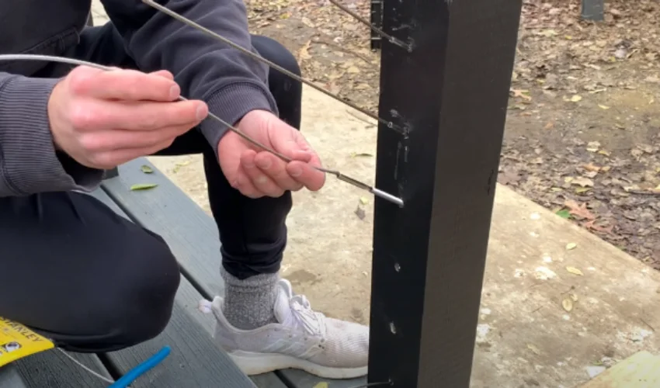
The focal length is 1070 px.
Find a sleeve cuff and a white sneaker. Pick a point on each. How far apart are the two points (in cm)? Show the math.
Sleeve cuff: pixel (234, 108), depth: about 134.9 cm
White sneaker: pixel (294, 340), depth: about 165.1 cm
Offset across the image: about 34.1 cm
Depth offset = 165.1 - 134.9 = 30.2 cm
Total distance = sqrt(offset across the image^2 + depth offset^2) = sqrt(34.1^2 + 30.2^2) = 45.6 cm
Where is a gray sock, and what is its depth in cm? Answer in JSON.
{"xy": [249, 299], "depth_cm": 163.3}
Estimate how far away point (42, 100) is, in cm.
115.1
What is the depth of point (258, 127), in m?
1.303
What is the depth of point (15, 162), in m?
1.169
